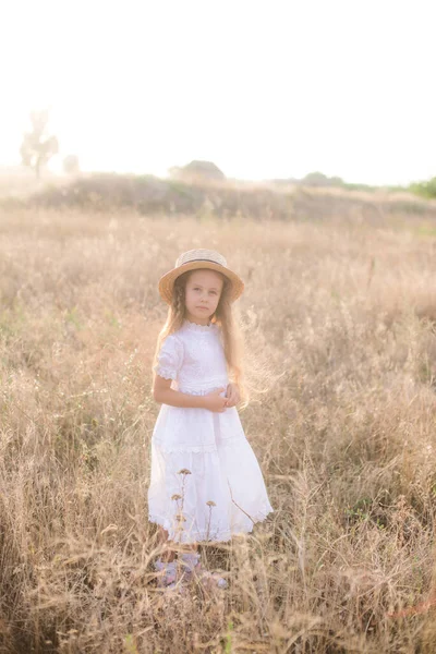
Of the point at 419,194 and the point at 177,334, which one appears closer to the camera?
the point at 177,334

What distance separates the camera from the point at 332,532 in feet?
7.53

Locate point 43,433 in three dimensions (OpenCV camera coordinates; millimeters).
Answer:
(-961, 584, 2807)

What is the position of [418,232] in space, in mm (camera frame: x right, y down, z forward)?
(5048, -2379, 12891)

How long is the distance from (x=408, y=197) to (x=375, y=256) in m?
19.5

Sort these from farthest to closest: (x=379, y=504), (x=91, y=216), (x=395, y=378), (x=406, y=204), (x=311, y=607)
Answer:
1. (x=406, y=204)
2. (x=91, y=216)
3. (x=395, y=378)
4. (x=379, y=504)
5. (x=311, y=607)

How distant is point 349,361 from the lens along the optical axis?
4168mm

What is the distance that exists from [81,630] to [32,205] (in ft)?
44.3

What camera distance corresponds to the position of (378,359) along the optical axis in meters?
3.94

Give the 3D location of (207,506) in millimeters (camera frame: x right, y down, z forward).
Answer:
(-44, 764, 2176)

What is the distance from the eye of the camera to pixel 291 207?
16.7 meters

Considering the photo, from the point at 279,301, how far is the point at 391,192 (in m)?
26.3

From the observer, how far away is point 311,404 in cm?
335

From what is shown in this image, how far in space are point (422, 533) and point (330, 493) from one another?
493 mm

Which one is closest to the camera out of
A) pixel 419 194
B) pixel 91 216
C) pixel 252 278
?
pixel 252 278

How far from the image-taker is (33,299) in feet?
16.2

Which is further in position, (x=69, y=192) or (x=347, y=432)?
(x=69, y=192)

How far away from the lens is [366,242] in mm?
9773

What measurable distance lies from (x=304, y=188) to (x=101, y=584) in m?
21.7

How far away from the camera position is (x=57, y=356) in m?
3.54

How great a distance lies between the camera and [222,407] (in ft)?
7.01

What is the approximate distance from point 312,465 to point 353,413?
26.2 inches

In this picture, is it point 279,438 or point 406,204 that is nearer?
point 279,438
